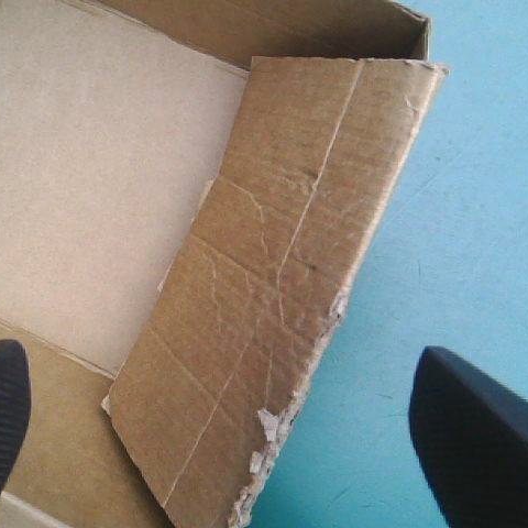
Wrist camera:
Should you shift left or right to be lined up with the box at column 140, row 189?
Left.
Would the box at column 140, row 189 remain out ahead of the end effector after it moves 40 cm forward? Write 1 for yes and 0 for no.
0
